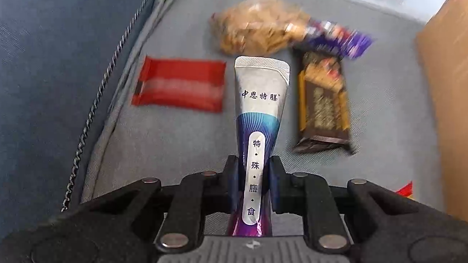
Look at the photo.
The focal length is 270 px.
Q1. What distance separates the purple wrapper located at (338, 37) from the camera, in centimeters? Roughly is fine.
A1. 26

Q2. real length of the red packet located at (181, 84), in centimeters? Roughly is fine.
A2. 8

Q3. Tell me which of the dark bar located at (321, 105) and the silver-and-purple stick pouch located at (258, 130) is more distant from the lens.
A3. dark bar

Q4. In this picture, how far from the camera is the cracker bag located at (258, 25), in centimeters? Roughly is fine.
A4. 24

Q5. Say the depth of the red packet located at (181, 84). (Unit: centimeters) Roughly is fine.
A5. 23

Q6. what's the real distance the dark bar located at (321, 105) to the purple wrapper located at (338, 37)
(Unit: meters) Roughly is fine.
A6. 0.07

